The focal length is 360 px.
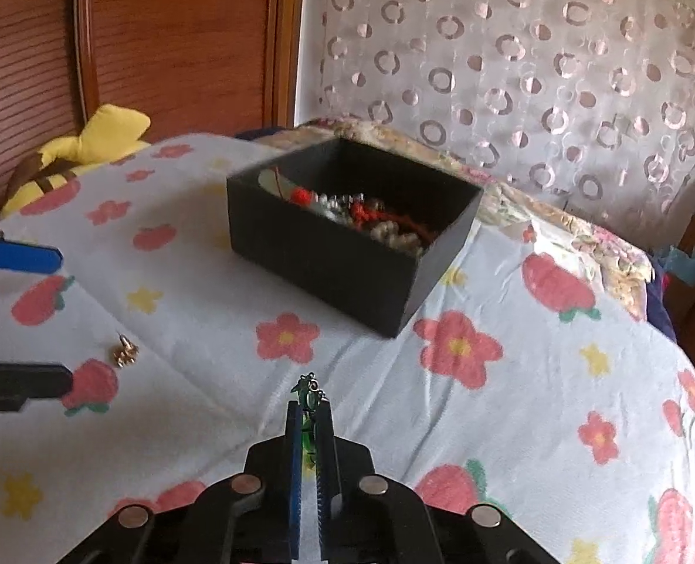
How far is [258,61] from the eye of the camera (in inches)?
42.60

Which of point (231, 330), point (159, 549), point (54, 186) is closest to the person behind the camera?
point (159, 549)

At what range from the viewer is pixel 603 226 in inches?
64.73

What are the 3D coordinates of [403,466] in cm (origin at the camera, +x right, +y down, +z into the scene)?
(2.6, 7.9, 14.1)

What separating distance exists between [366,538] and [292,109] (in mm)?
2476

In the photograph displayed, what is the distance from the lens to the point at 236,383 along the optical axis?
6.39 inches

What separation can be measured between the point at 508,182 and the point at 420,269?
1978 mm

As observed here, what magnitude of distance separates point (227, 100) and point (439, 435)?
3.946ft

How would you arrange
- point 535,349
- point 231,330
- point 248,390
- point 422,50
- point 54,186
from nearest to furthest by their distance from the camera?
point 248,390 → point 231,330 → point 535,349 → point 54,186 → point 422,50

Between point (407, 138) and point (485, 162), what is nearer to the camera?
point (407, 138)

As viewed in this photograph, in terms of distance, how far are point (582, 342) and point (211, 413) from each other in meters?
0.247

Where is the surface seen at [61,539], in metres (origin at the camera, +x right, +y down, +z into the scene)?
(-0.115, 0.103, 0.083)

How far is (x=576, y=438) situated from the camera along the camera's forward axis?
0.160 metres

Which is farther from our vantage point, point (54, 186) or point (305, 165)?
point (54, 186)

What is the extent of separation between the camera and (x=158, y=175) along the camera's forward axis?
1.094ft

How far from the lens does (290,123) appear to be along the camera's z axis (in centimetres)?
225.6

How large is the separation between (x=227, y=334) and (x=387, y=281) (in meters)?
0.088

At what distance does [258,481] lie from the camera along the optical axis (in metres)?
0.072

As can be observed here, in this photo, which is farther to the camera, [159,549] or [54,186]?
[54,186]

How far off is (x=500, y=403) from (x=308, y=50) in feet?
7.713

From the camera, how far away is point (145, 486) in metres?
0.114

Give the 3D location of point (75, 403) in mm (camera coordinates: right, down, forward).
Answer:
(-134, 57, 134)

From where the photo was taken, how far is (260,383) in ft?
0.540
